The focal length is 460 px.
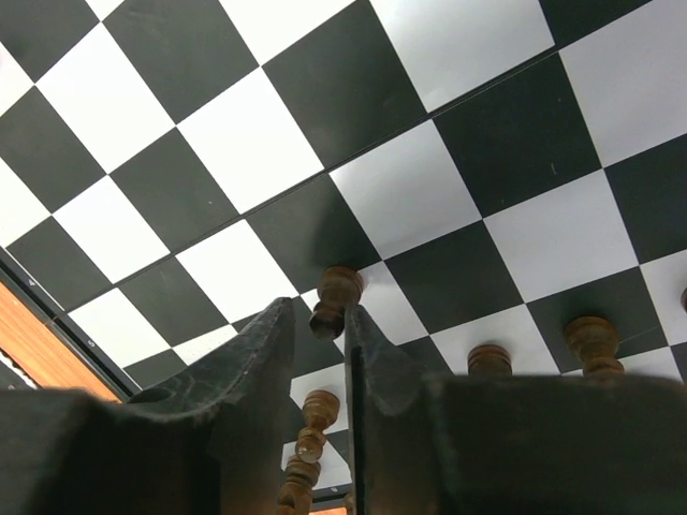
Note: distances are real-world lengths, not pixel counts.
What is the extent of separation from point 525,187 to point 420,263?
41mm

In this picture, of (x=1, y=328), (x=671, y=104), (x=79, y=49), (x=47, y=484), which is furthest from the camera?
(x=1, y=328)

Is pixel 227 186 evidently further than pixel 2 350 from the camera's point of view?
No

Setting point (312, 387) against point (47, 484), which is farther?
point (312, 387)

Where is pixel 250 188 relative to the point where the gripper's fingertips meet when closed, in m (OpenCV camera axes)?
(-0.023, -0.040, 0.004)

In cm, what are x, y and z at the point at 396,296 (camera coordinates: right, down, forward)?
(1.9, 1.4, 16.5)

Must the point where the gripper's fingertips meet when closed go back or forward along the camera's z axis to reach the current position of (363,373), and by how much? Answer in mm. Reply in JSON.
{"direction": "back", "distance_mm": 63}

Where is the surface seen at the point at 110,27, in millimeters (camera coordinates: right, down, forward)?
(-70, -69, 135)

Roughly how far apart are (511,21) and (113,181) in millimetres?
137

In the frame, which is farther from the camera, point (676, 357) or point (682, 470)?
point (676, 357)

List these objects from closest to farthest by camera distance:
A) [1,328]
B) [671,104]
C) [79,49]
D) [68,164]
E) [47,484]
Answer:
[47,484], [671,104], [79,49], [68,164], [1,328]

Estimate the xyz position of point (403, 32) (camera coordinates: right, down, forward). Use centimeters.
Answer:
(1.6, -6.0, 12.2)

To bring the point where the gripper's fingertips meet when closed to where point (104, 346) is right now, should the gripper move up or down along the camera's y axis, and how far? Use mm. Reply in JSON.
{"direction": "down", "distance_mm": 24}

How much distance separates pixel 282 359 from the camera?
116 mm

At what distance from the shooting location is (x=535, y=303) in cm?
15.6

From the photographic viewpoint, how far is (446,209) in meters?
0.145

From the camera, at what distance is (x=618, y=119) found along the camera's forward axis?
0.123 meters

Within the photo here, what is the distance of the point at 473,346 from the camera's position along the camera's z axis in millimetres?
171

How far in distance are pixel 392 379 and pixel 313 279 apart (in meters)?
0.090

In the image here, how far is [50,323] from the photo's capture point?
20.6cm

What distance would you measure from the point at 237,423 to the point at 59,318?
18.2cm

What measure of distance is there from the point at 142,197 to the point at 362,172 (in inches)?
3.19

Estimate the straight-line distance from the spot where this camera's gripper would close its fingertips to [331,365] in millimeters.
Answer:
48

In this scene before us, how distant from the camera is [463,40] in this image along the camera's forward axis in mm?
120

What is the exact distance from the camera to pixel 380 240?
15.5cm

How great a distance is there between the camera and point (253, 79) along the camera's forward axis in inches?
5.32
